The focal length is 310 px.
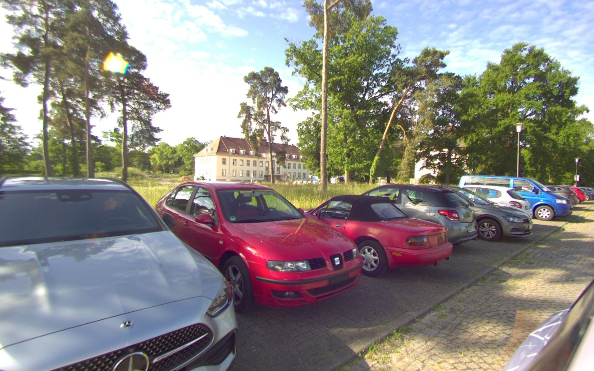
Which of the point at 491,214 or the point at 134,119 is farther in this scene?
the point at 134,119

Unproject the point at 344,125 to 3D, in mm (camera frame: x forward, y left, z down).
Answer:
(45038, -7581, -7900)

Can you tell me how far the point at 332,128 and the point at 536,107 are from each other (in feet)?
113

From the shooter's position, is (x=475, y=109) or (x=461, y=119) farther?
(x=475, y=109)

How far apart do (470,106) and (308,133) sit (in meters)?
38.2

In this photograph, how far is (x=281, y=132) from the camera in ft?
189

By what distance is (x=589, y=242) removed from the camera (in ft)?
27.1

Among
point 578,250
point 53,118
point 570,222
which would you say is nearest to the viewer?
point 578,250

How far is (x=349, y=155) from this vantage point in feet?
159

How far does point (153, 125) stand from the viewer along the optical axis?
4402 cm

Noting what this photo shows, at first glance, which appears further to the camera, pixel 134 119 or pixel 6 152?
pixel 6 152

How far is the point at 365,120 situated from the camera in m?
47.8

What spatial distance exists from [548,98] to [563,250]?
57962mm

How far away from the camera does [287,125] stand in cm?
5679

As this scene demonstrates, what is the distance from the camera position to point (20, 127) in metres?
79.1

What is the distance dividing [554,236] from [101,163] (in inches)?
3517

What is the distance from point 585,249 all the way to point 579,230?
15.2 feet

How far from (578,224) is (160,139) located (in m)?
44.8

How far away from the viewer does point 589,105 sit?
75.8 m

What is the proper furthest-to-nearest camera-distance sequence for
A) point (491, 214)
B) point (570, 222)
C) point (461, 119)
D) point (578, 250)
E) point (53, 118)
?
point (461, 119) → point (53, 118) → point (570, 222) → point (491, 214) → point (578, 250)

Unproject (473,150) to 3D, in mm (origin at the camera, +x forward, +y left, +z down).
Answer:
(51475, -30226, -5046)

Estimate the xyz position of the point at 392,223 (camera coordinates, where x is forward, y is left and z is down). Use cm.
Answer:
(491, -158, 65)

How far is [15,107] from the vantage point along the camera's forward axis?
40.0 m
